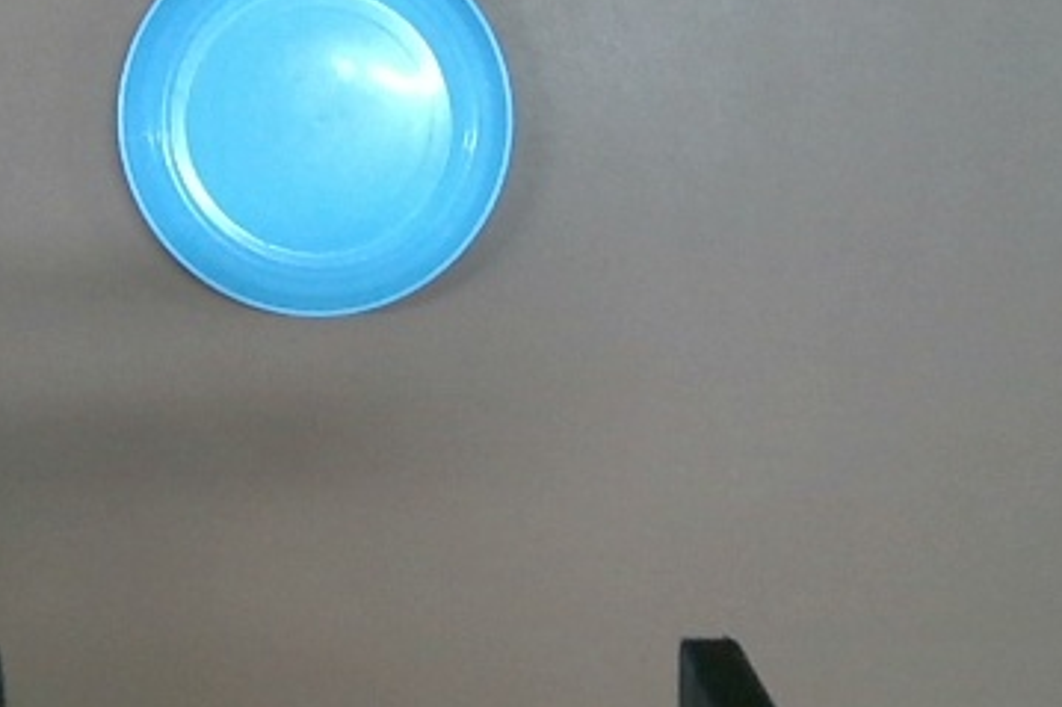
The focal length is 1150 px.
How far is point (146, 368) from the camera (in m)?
0.609
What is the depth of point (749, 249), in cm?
60.4
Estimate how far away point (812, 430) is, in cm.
61.3
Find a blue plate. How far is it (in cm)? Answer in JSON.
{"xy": [312, 96], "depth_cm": 59.2}
